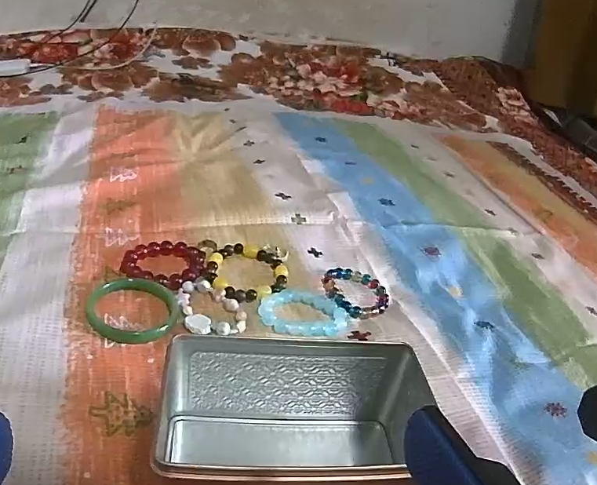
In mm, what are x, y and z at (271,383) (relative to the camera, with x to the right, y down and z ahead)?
(-15, 84, 281)

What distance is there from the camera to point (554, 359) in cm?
41.1

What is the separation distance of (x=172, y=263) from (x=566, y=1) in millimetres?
1310

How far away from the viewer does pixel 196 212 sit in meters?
0.51

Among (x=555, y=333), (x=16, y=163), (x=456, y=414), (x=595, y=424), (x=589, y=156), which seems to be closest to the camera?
(x=595, y=424)

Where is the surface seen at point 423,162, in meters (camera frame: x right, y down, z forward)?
(0.218, -0.138, 0.810)

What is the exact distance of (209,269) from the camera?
426mm

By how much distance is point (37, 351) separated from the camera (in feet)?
0.98

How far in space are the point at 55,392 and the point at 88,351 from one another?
46mm

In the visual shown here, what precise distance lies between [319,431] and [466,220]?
44.0 cm

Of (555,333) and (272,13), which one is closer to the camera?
(555,333)

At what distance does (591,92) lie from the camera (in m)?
1.09

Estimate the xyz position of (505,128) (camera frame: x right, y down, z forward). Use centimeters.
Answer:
(54.0, -29.4, 114.0)

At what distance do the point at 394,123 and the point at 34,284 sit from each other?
81.6 cm

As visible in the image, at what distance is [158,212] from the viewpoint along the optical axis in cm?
50.1

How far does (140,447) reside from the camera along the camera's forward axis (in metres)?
0.26

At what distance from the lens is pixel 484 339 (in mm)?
418

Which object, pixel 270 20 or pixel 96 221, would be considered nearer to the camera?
pixel 96 221

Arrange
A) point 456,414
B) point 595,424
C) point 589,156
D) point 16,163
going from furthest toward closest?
point 589,156
point 16,163
point 456,414
point 595,424

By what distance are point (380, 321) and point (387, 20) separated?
1107 mm

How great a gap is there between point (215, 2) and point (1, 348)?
1.06 meters

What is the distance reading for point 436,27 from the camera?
51.29 inches

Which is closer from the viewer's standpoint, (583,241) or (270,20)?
(583,241)
